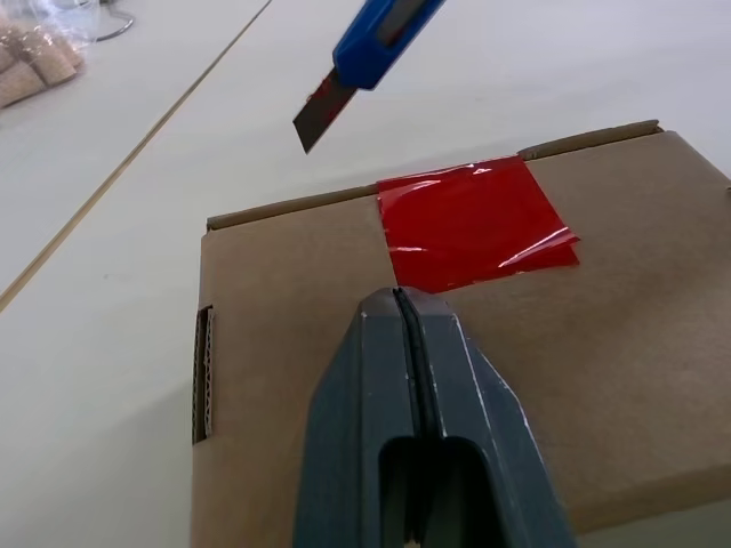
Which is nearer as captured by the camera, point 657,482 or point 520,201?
point 657,482

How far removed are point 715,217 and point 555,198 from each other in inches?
1.51

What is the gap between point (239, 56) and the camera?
344 millimetres

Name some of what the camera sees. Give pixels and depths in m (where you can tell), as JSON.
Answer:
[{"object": "red tape", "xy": [475, 223], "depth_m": 0.119}, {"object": "blue cutter", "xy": [384, 33]}]

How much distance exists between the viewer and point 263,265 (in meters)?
0.117

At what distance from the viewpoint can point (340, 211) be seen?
0.127 meters

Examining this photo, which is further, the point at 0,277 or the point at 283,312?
the point at 0,277

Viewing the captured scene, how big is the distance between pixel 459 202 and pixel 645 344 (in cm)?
5.7

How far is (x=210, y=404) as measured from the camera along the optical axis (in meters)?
0.095

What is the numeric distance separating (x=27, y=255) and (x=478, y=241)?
0.232 meters

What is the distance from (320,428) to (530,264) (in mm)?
69

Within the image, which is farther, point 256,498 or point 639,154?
point 639,154

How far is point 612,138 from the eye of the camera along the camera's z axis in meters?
0.135

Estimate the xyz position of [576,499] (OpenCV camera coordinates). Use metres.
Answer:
(0.035, 0.037, 0.074)

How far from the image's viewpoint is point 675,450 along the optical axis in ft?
0.252

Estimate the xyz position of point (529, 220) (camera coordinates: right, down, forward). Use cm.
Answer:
(4.3, -1.4, 11.7)

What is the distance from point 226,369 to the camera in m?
0.099

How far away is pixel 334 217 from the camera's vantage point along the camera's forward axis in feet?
0.410
